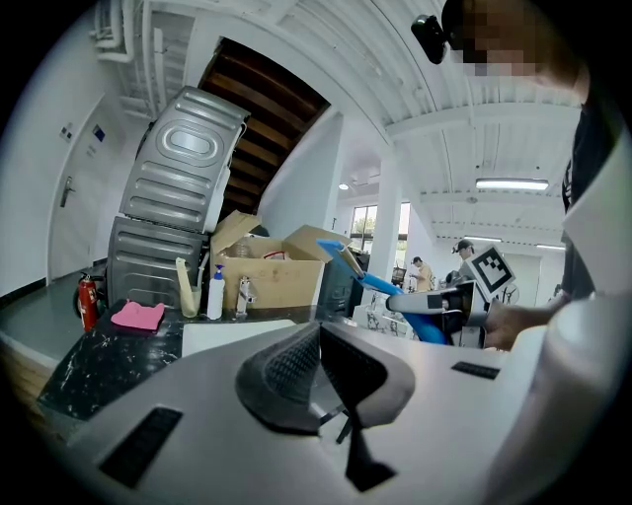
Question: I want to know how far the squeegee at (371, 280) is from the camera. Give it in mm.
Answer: Close to 223 millimeters.

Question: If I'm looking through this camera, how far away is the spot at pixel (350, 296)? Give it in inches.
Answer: 64.5 inches, roughly.

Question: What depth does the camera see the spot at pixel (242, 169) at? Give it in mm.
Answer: Somewhere near 1690 millimeters.

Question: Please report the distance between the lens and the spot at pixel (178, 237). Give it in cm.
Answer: Maybe 59.0 centimeters.

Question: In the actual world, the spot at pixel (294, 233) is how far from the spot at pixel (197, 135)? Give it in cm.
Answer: It comes to 97.4 centimeters.

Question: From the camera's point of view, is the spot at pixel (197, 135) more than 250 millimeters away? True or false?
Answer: True

